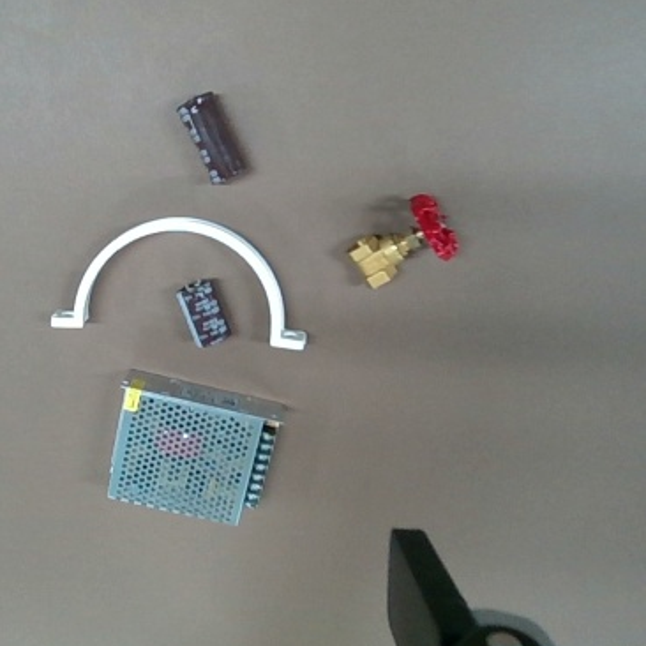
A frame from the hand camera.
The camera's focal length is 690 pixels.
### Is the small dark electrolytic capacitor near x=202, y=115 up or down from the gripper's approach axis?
Up.

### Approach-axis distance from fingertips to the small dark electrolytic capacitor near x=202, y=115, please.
Approx. 34.1 centimetres.

